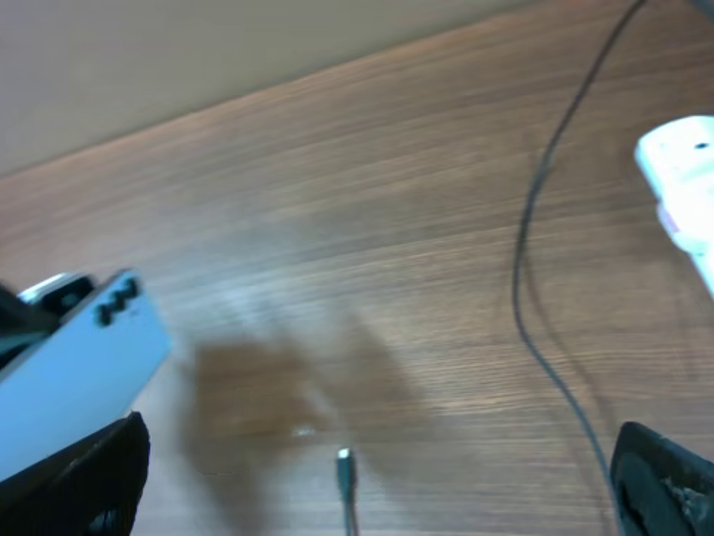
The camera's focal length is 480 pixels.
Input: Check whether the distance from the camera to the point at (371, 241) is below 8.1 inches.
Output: no
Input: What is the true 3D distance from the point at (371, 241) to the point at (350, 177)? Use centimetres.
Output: They're about 7.7 centimetres apart.
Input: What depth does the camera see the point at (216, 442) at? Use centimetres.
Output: Approximately 44.6 centimetres.
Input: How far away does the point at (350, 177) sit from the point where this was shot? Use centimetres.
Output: Maybe 48.9 centimetres.
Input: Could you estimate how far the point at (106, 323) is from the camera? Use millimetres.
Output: Close to 307 millimetres.
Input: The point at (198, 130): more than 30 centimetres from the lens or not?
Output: yes
